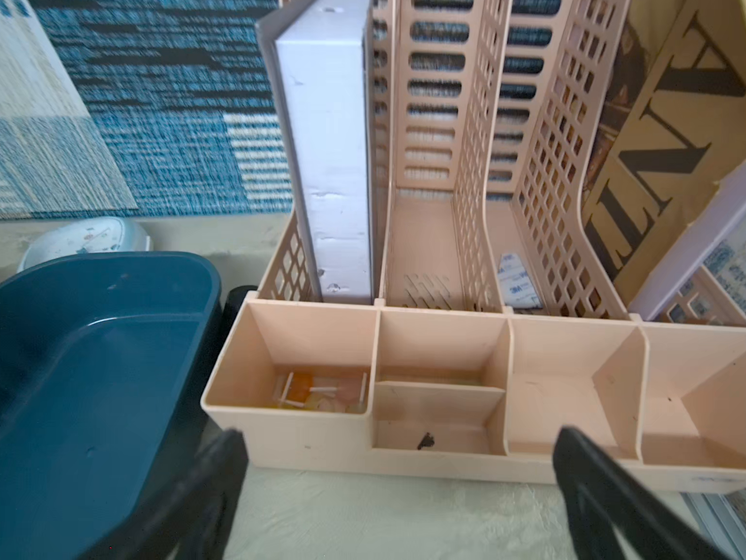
- finger-to-dark blue storage box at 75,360 gap: 0.32 m
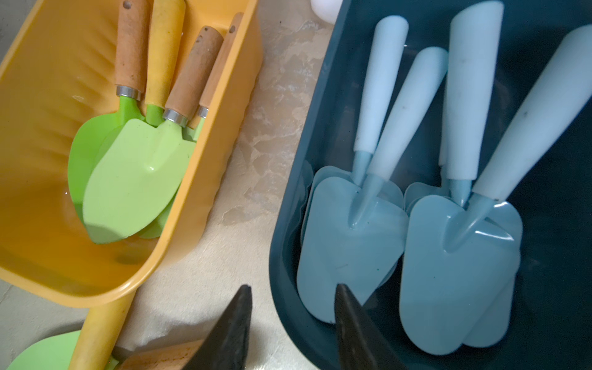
- finger-to-wooden handle at 136,44 gap: 0.24 m
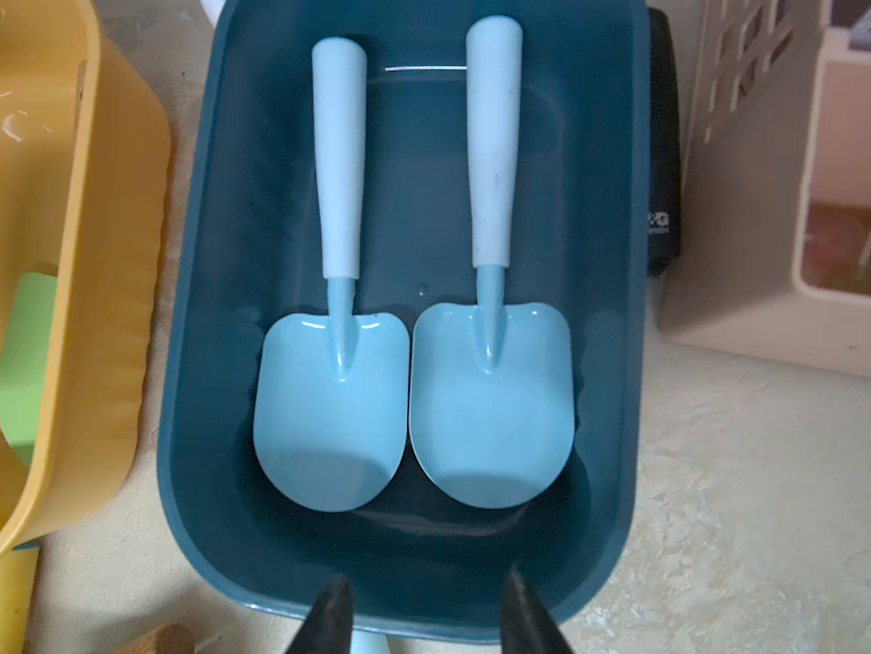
- finger-to-dark blue storage box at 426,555 gap: 0.10 m
